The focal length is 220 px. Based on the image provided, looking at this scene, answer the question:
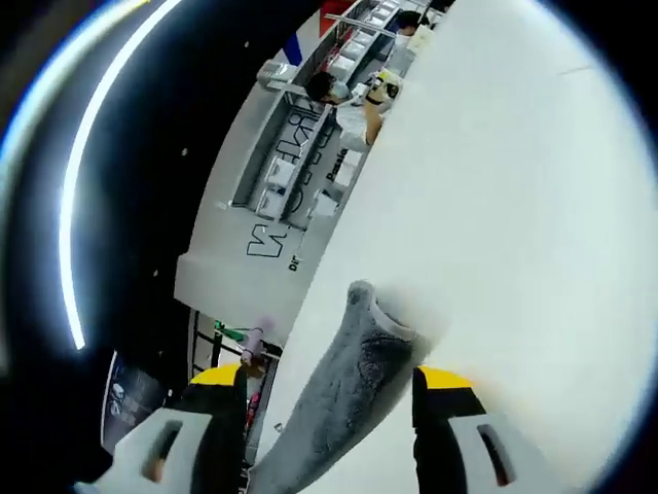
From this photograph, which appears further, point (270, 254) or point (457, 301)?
point (270, 254)

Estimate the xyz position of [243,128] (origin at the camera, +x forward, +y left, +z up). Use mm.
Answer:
(2211, 1112, 1728)

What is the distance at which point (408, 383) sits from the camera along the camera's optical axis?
13.8cm

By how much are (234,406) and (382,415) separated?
0.431ft

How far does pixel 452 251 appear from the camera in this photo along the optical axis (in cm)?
15.7

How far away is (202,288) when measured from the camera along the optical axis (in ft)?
8.717

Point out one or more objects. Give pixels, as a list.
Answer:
- towel (355, 360)

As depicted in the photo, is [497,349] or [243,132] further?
[243,132]

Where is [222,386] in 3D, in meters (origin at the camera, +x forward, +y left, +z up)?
(0.076, 0.047, -0.054)

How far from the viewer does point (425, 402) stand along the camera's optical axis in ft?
0.217

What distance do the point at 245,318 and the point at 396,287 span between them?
2.902 meters

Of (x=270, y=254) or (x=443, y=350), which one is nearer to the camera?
(x=443, y=350)

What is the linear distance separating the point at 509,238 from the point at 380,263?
0.227m

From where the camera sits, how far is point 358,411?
0.152 metres

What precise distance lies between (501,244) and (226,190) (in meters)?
2.800

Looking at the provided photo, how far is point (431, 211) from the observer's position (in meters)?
0.223

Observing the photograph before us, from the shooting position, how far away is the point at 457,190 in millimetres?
179

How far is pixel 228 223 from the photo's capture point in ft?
8.061
